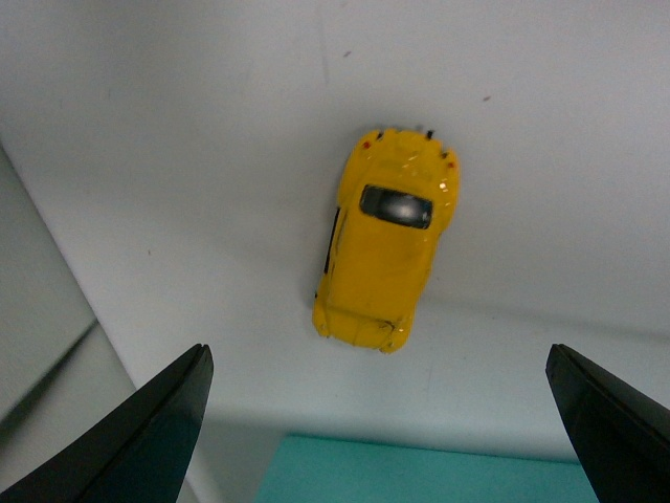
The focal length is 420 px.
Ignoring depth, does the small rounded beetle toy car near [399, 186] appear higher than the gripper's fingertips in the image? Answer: yes
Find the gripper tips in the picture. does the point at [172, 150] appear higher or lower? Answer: higher
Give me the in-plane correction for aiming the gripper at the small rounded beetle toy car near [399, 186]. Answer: 15 mm right / 15 mm up
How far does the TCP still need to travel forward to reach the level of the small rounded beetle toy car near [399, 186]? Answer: 68 mm
